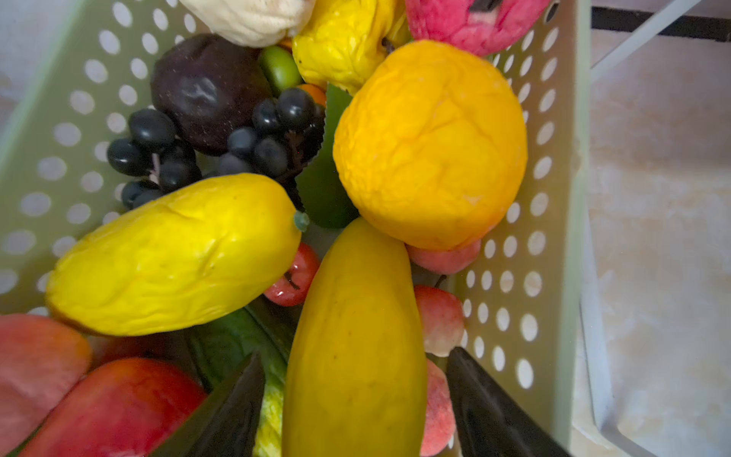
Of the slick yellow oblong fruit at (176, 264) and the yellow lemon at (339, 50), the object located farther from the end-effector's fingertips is the yellow lemon.
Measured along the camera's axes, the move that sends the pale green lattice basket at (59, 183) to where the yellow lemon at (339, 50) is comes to 12.0 cm to the right, 6.6 cm up and 2.0 cm forward.
